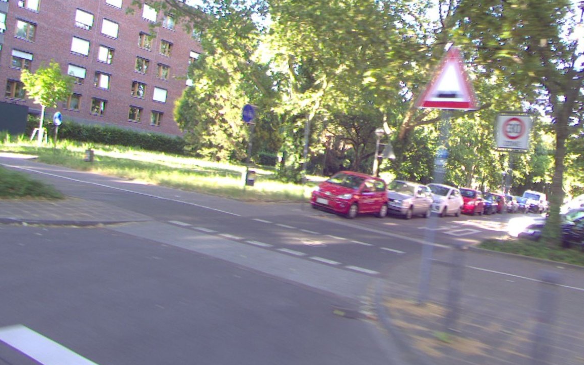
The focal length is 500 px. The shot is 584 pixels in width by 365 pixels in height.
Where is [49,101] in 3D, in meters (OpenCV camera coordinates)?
(-14.82, -4.88, 32.81)

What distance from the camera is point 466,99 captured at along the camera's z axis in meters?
5.51

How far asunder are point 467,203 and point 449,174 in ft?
126

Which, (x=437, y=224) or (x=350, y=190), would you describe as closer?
(x=350, y=190)

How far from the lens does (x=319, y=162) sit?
54.9 metres

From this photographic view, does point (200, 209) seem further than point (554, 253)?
Yes

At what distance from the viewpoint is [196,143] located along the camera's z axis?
5210 cm

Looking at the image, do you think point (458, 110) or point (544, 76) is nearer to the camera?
point (458, 110)

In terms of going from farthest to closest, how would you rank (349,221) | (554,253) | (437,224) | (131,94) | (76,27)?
(131,94) → (76,27) → (437,224) → (349,221) → (554,253)

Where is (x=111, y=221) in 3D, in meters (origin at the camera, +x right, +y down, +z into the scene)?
(-3.34, 0.69, 9.91)

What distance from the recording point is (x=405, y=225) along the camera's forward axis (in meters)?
17.7

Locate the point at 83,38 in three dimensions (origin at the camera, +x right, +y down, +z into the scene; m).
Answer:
(-23.30, -15.77, 59.40)

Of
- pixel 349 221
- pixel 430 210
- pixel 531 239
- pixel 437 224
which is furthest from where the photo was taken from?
pixel 430 210

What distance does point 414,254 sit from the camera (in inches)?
407

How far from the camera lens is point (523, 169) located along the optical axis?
74440 millimetres

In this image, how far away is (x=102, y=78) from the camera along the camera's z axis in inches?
2469

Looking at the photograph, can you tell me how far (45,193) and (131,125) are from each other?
56.7 meters

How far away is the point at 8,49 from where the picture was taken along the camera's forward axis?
176 ft

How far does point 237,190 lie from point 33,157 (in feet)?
36.0

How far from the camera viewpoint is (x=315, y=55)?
24.9 meters

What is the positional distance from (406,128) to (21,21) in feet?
141

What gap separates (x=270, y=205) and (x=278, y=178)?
14.0 metres

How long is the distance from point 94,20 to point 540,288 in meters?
61.7
